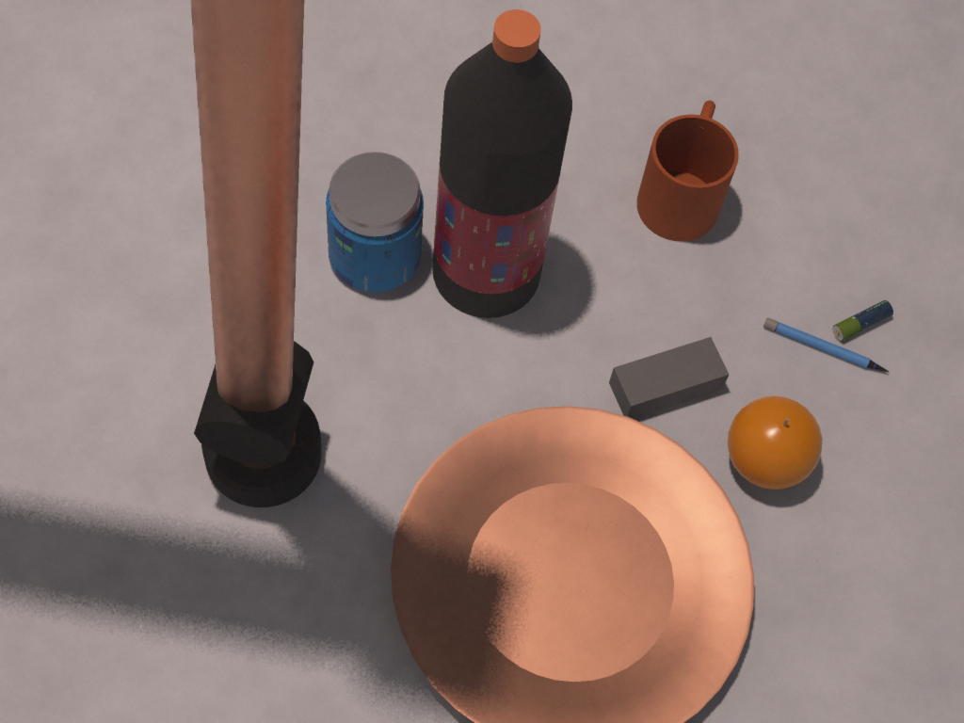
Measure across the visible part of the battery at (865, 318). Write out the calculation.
True size ≈ 5.3 cm
Edges: (834, 334), (891, 306)
Size in pixels = √((891 − 834)² + (334 − 306)²) = 64 px
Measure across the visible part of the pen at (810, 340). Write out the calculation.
True size ≈ 10.4 cm
Edges: (765, 322), (888, 371)
Size in pixels = √((888 − 765)² + (371 − 322)²) = 132 px
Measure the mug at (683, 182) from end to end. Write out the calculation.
True size ≈ 11.7 cm
Edges: (663, 238), (713, 101)
Size in pixels = √((713 − 663)² + (238 − 101)²) = 146 px
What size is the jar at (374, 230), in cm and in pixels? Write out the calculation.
True size ≈ 11.4 cm
Edges: (374, 152), (374, 291)
Size in pixels = 291 − 152 = 139 px
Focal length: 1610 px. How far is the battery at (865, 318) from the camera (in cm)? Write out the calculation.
Distance from the camera = focal length × true size ÷ size in pixels = 1610 × 5.3 ÷ 64 = 133.3 cm
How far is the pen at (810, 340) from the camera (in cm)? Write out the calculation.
Distance from the camera = focal length × true size ÷ size in pixels = 1610 × 10.4 ÷ 132 = 126.8 cm
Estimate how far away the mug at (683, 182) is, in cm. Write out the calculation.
Distance from the camera = focal length × true size ÷ size in pixels = 1610 × 11.7 ÷ 146 = 129.0 cm
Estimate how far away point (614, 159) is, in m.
1.36
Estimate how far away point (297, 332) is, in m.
1.27
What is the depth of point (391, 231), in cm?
120.7
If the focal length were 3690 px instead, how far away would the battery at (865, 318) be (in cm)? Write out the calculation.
Distance from the camera = focal length × true size ÷ size in pixels = 3690 × 5.3 ÷ 64 = 305.6 cm
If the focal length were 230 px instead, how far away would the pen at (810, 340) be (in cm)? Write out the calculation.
Distance from the camera = focal length × true size ÷ size in pixels = 230 × 10.4 ÷ 132 = 18.1 cm
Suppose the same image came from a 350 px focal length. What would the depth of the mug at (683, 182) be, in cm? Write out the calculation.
Distance from the camera = focal length × true size ÷ size in pixels = 350 × 11.7 ÷ 146 = 28.0 cm
